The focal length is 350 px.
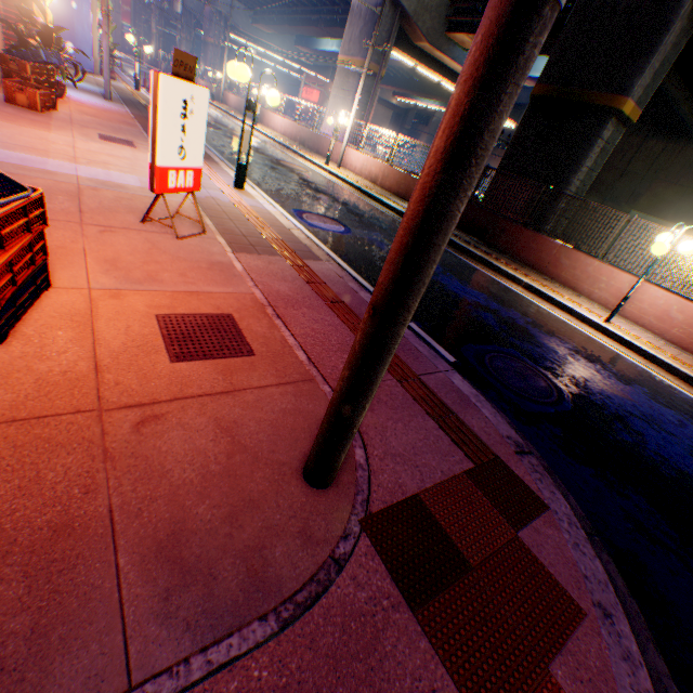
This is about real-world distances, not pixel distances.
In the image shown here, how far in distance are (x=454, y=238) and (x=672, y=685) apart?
11.0m

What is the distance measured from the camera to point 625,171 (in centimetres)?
1780

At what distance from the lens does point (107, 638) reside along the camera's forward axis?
51.1 inches

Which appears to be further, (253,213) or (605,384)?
(253,213)

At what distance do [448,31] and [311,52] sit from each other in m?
30.3

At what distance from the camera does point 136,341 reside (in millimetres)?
2654

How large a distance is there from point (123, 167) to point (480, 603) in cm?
792

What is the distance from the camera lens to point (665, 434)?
15.6ft

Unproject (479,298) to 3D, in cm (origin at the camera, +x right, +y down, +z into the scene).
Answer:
(281, -102, 735)

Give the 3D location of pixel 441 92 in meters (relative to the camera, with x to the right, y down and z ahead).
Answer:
(10.75, -28.81, 39.31)

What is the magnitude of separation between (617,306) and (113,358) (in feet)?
31.9

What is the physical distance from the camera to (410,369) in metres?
3.58

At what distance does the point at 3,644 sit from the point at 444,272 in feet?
27.3

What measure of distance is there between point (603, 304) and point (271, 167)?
11.7m

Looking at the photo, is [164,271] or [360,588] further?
[164,271]

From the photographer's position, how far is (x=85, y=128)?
25.3ft

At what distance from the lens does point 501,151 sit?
5581 cm

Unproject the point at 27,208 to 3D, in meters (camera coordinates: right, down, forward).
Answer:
(-2.13, -0.92, 2.31)

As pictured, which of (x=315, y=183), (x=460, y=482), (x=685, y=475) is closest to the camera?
(x=460, y=482)

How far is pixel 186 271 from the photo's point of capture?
12.5ft

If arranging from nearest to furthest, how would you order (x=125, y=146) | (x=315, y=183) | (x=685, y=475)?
(x=685, y=475) → (x=125, y=146) → (x=315, y=183)

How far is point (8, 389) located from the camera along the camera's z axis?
1993 mm

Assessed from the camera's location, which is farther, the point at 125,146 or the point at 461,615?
the point at 125,146
